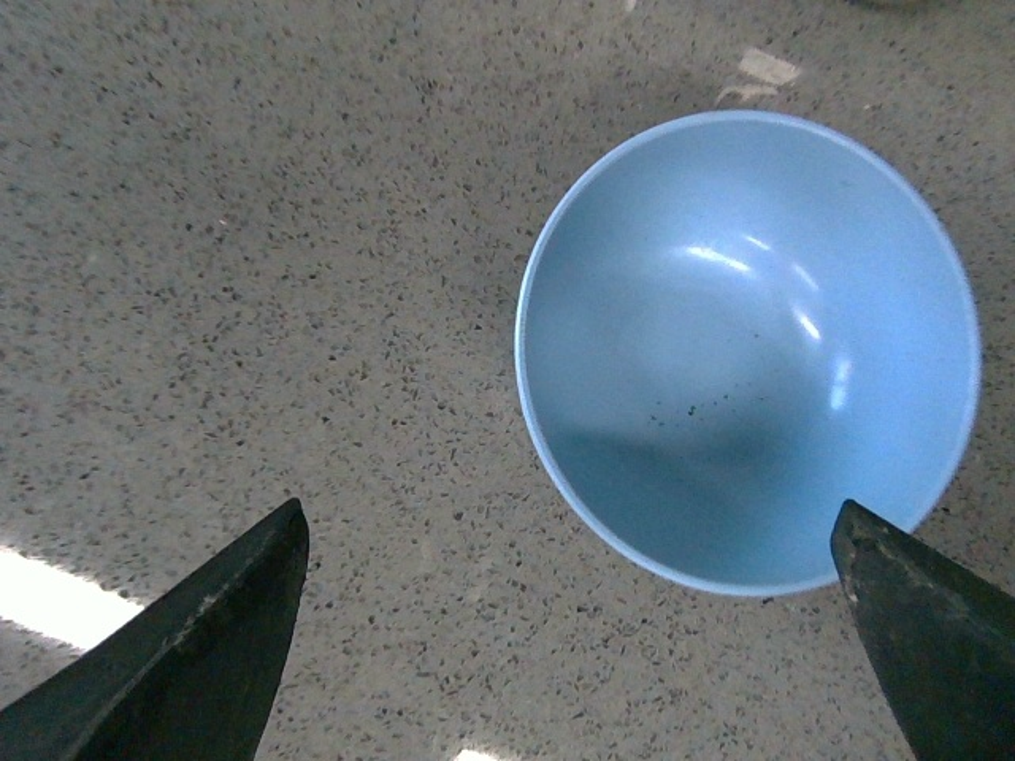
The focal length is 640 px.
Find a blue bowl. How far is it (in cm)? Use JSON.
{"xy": [749, 340], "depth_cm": 23.1}
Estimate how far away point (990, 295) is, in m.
0.249
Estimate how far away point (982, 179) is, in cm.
25.0
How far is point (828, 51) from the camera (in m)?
0.246
